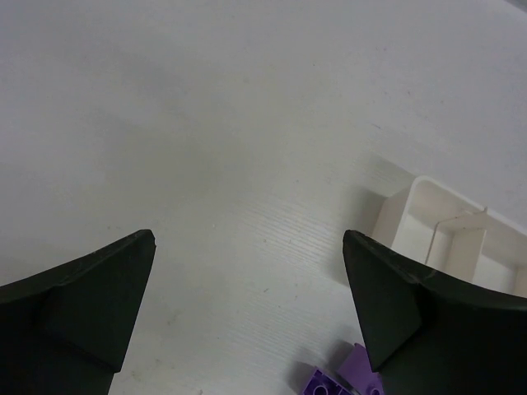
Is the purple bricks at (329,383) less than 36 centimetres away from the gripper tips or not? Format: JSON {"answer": true}
